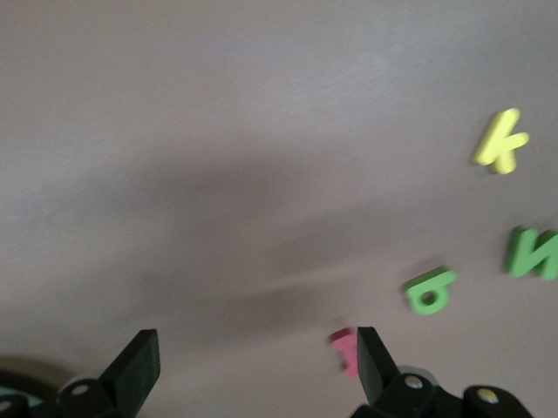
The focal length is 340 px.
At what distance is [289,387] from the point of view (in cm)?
24.3

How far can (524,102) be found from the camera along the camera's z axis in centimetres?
19.9

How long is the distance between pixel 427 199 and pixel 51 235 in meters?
0.243

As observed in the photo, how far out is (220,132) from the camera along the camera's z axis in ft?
0.665

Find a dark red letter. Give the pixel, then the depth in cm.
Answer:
(346, 347), 23.0 cm

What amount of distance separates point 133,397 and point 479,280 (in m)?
0.214

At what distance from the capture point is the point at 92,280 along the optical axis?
224 mm

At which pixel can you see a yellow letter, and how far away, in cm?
(499, 140), 19.8 cm

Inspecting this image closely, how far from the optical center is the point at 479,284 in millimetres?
225

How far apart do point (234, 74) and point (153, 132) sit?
60mm

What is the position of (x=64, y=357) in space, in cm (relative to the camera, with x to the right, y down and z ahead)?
(-15.3, 10.4, 23.7)

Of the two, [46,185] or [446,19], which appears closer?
[446,19]

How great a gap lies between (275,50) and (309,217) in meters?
0.101

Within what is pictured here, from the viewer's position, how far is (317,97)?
0.198 m

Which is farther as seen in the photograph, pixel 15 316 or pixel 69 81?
pixel 15 316

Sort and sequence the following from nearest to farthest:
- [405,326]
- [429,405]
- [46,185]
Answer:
[429,405] → [46,185] → [405,326]

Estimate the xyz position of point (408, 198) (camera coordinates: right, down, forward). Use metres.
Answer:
(0.080, -0.008, 0.212)

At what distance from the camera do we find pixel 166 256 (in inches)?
8.66

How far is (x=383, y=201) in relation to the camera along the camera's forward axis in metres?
0.212
